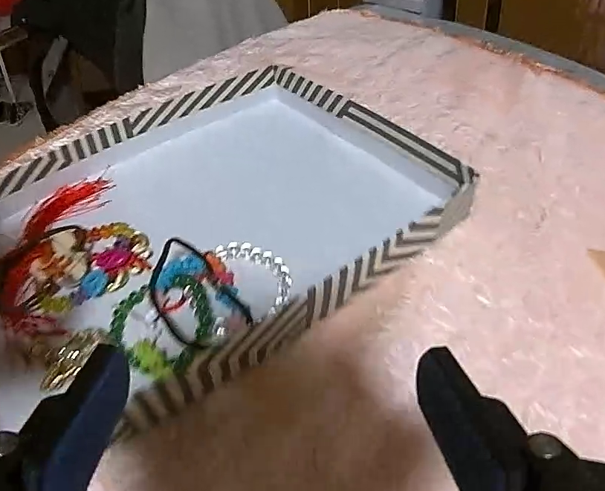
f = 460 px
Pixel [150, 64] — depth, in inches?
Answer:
34.6
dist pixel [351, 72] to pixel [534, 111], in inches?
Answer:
8.1
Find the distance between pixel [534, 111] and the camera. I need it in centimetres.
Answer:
42.3
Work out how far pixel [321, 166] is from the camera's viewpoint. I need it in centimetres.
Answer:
34.4
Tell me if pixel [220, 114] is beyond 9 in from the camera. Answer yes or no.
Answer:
yes
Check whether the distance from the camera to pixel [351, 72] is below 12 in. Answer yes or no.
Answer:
no
